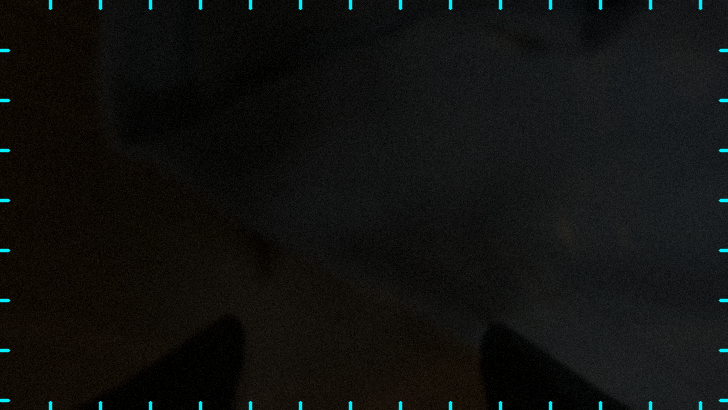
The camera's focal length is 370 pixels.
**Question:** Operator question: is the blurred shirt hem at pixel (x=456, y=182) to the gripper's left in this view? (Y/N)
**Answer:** N

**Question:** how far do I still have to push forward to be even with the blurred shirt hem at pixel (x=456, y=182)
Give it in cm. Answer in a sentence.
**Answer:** The fingertips would draw level with the blurred shirt hem at pixel (x=456, y=182) after a forward move of 1.9 cm.

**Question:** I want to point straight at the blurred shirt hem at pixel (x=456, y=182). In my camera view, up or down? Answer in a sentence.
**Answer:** For pointing at the blurred shirt hem at pixel (x=456, y=182), the required shift in the wrist image is up.

